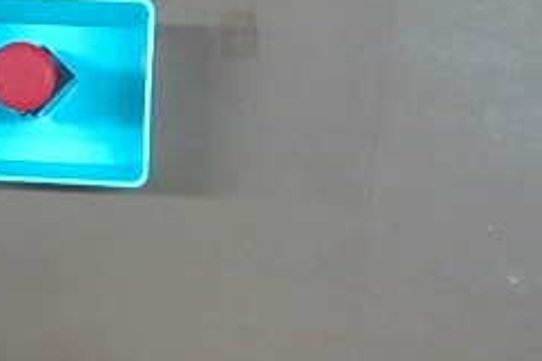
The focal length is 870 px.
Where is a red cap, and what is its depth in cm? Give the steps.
Pixel: (23, 74)
Edge pixels: (9, 105), (38, 47)
Size in pixels = sqrt((38 - 9)**2 + (105 - 47)**2) = 65 px
Physical size ~ 3.7 cm
Distance from the camera = focal length * physical size / size in pixels = 870 * 3.7 / 65 = 49.5 cm
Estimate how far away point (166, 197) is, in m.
0.578
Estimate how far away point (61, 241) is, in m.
0.584
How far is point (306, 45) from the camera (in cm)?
56.2
